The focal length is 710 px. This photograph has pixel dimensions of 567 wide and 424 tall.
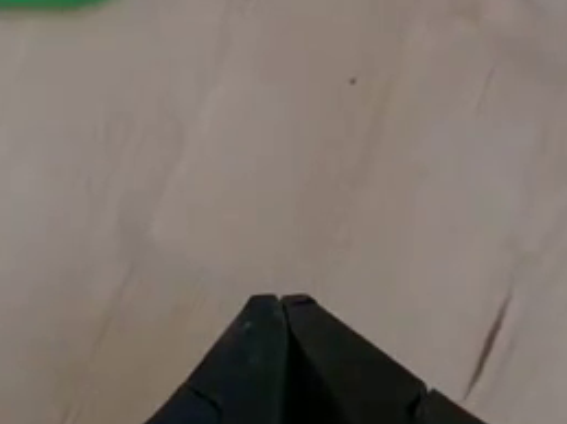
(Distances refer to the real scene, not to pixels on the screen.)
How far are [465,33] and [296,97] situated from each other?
5.8 cm

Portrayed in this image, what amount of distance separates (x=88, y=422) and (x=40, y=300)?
0.103ft

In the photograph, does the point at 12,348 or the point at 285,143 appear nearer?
the point at 12,348

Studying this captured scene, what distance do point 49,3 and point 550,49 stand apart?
0.148 m

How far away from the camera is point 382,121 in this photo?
0.203m

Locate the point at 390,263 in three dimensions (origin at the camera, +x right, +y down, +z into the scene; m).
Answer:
(0.028, 0.014, 0.195)

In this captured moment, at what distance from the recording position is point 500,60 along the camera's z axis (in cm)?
21.8

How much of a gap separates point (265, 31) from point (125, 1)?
0.129 ft

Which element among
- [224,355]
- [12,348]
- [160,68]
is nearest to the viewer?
[224,355]

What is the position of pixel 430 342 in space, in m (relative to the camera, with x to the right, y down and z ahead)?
(0.038, 0.035, 0.194)

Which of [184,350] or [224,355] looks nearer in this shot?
[224,355]

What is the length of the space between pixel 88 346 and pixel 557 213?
0.449 feet

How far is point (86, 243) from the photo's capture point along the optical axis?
0.562 ft

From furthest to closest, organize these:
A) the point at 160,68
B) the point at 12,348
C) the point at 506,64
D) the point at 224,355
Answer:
the point at 506,64, the point at 160,68, the point at 12,348, the point at 224,355

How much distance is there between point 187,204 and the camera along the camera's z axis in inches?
7.13

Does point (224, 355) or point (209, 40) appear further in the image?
point (209, 40)

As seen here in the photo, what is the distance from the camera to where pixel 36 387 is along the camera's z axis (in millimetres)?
162

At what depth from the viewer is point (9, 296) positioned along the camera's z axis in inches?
6.44

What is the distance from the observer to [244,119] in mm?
190

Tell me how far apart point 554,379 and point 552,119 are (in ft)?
0.246

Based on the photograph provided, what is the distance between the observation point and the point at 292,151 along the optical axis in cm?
19.3

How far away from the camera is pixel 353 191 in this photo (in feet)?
0.643

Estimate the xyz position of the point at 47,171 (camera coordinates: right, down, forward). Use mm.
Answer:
(-59, -10, 172)
